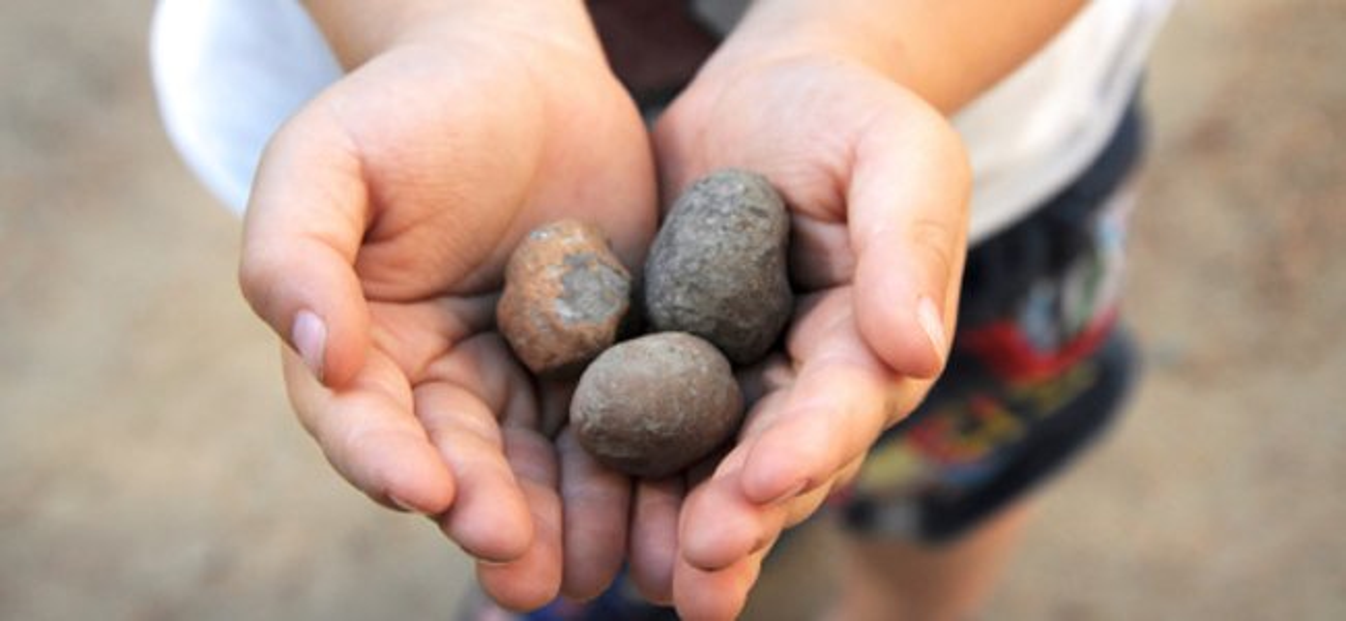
Seen from the camera, of the brown stone at pixel (x=657, y=404) and the colorful shorts at pixel (x=1015, y=367) the further one is the colorful shorts.
The distance from the camera to the spot at pixel (x=864, y=1) is 51 centimeters.
From the spot at pixel (x=864, y=1) to the brown stone at pixel (x=657, y=404) it is 11 centimeters.
When the speckled stone at pixel (x=723, y=265) and the spot at pixel (x=903, y=458) are compared by distance to the camera, the closer is the speckled stone at pixel (x=723, y=265).
Measured from the camera, the spot at pixel (x=299, y=13) is 54 centimeters away.
The actual distance between the speckled stone at pixel (x=723, y=265) and the colorful shorts at pixel (x=1015, y=367) is close to 13 centimeters.
Looking through the camera, the spot at pixel (x=504, y=288) is about 50 centimeters away.
